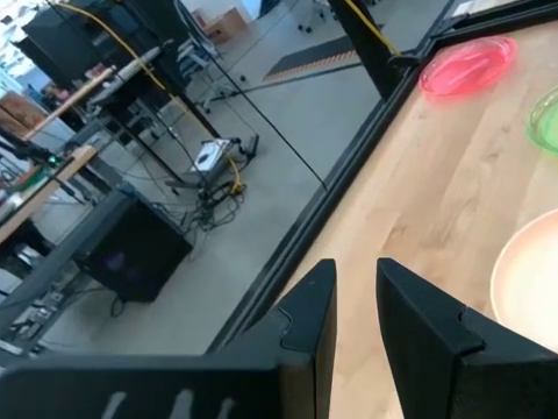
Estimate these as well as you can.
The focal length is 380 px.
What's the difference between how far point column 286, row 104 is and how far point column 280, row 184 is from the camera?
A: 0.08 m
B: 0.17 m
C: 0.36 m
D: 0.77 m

D: 0.77 m

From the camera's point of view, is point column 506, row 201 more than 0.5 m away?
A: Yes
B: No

B: No

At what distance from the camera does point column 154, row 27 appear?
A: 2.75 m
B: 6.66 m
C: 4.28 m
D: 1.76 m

A: 2.75 m

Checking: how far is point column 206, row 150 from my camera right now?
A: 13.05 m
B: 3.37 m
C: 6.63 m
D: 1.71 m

B: 3.37 m

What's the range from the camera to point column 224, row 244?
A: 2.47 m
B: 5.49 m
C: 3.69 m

A: 2.47 m

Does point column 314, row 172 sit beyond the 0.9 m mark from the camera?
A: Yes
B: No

A: Yes

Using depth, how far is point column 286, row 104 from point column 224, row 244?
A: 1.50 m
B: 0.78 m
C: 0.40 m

A: 1.50 m

